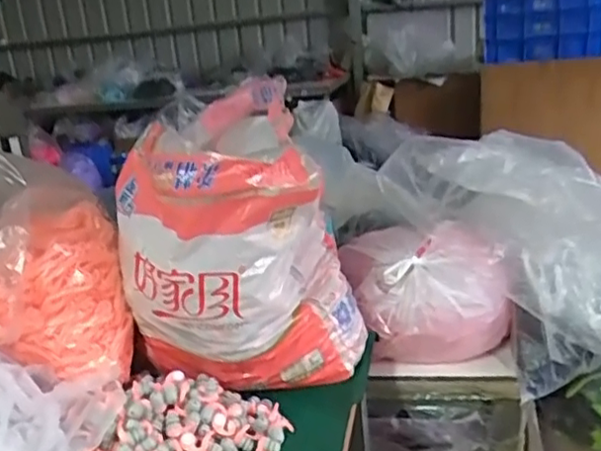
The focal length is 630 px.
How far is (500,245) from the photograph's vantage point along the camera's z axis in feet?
2.596

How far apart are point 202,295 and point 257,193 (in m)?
0.102

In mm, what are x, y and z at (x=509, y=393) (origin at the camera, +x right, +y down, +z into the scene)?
(252, 202, 762)

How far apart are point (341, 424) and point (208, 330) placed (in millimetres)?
184

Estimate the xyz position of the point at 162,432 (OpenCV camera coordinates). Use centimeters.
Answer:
(-11.7, 17.6, 53.8)

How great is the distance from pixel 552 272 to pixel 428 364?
18.7 cm

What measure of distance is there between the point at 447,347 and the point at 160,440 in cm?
38.8

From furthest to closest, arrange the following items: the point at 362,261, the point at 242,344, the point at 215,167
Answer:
the point at 362,261, the point at 242,344, the point at 215,167

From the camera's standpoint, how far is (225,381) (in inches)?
24.35

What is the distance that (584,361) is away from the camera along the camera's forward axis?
2.472ft

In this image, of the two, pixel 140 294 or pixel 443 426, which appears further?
pixel 443 426

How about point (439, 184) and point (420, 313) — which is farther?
point (439, 184)

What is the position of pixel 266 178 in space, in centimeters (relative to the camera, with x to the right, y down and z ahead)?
(-2.9, -3.9, 53.0)

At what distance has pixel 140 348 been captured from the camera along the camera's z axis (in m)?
0.661

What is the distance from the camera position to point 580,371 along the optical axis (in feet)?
2.510

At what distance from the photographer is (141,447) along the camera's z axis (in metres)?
0.515

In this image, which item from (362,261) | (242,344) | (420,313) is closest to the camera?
(242,344)

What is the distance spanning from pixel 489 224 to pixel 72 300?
0.514m

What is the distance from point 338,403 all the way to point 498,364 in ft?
0.802

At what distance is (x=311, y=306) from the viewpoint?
63.6 centimetres

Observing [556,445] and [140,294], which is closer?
[140,294]

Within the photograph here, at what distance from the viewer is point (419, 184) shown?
3.011 feet

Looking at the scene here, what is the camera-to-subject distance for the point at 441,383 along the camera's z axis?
2.570 feet
